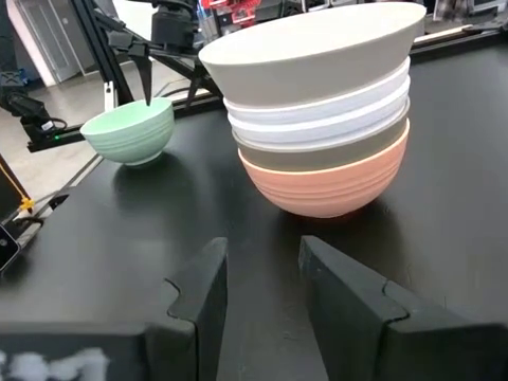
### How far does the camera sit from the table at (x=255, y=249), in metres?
Roughly 0.316 metres.

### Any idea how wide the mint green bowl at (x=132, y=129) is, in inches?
Looks like 5.1 inches.

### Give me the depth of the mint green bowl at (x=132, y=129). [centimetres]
Approximately 48.8 centimetres.

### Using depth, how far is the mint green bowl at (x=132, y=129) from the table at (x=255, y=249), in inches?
About 10.8 inches apart.

